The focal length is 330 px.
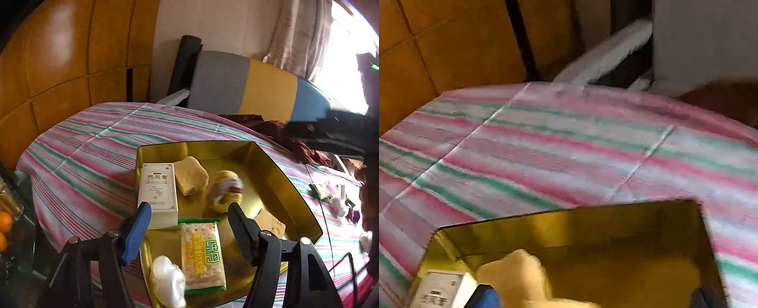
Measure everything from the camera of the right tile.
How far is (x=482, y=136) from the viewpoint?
572 millimetres

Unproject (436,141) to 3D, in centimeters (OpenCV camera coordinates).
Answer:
(-25.8, -3.0, 61.1)

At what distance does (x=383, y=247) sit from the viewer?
1.333 feet

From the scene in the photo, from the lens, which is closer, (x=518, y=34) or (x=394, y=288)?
(x=394, y=288)

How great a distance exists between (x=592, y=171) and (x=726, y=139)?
0.185 metres

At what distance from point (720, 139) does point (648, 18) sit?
703 mm

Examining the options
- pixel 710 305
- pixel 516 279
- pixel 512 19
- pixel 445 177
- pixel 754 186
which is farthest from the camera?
pixel 512 19

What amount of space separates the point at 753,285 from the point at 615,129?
301 mm

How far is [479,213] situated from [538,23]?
1.014m

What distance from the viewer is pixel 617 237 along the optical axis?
0.316m

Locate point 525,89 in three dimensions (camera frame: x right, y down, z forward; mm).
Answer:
(-91, -137, 684)

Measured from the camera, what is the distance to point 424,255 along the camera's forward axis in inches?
11.92

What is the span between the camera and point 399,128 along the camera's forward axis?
2.412 feet

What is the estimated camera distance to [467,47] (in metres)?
1.015

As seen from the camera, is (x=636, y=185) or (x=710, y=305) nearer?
(x=710, y=305)

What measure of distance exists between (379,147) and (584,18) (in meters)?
1.058

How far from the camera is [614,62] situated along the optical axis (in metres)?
0.813

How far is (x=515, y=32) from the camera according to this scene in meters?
1.165

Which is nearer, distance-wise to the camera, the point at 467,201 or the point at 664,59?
the point at 467,201

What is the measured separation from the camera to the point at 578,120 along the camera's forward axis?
1.742 feet

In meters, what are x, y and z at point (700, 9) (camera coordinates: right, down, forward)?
(0.356, -0.419, 0.815)

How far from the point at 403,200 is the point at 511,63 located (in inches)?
31.74

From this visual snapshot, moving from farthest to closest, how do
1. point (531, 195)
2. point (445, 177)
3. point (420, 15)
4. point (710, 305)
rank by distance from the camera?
point (420, 15)
point (445, 177)
point (531, 195)
point (710, 305)
